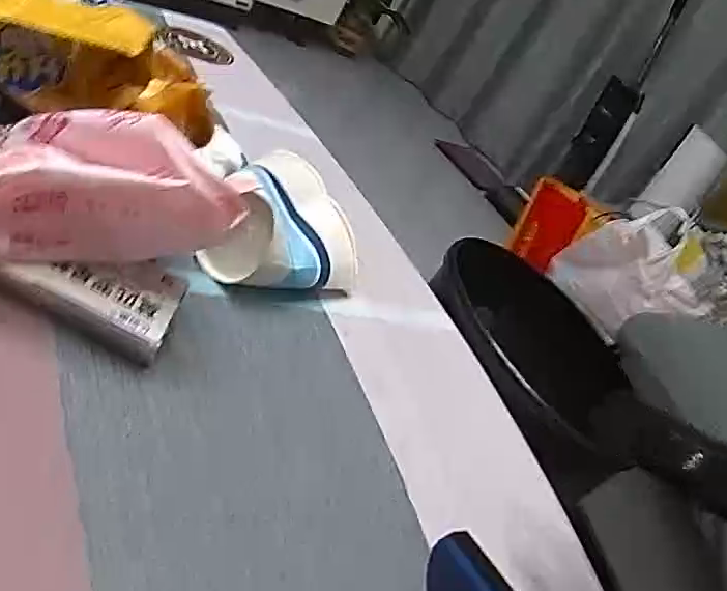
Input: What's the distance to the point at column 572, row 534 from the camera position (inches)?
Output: Looks like 14.0 inches.
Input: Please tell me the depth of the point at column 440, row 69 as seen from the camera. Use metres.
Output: Roughly 2.741 metres.
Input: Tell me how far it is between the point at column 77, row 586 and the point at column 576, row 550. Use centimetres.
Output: About 28.9 centimetres.
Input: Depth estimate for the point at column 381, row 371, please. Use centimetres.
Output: 35.3 centimetres, roughly.
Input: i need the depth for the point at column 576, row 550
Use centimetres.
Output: 34.9 centimetres.
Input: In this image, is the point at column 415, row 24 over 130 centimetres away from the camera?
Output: Yes
